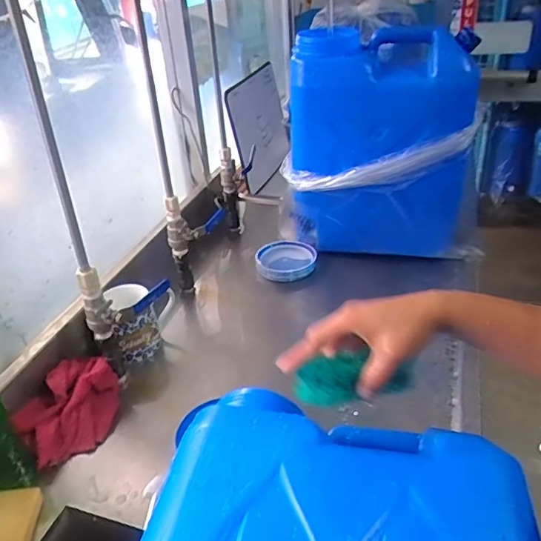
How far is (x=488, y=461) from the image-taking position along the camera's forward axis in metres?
0.444

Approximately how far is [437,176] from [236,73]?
2.090 ft

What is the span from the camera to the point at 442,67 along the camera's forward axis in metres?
0.821

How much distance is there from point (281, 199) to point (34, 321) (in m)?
0.665

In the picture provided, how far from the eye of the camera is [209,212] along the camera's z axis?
45.31 inches

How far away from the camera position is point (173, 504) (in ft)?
1.375

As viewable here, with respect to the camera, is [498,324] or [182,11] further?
[182,11]

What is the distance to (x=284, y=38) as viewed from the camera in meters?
1.570

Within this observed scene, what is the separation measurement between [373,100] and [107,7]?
1557 millimetres

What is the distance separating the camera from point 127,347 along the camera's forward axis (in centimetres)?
80.7

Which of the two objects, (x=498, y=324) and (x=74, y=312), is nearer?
(x=498, y=324)

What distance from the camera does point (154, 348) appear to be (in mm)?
840

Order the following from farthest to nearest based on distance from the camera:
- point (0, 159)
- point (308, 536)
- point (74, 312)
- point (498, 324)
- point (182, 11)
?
point (0, 159)
point (182, 11)
point (74, 312)
point (498, 324)
point (308, 536)

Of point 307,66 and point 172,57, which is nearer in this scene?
point 307,66

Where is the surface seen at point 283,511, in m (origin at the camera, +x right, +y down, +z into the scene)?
(0.010, 0.192, 0.401)

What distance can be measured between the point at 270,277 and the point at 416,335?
0.563 m

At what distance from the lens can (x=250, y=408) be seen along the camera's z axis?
0.522 meters

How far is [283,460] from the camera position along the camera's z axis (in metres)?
0.441

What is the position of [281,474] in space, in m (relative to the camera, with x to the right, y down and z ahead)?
(0.010, 0.173, 0.428)

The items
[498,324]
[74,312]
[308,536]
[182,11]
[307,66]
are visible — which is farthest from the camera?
[182,11]

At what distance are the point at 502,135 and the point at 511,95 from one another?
2.662 feet

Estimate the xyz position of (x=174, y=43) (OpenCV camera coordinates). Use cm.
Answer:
(-20.5, -48.5, 107.8)

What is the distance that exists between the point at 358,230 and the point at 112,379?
0.540 metres
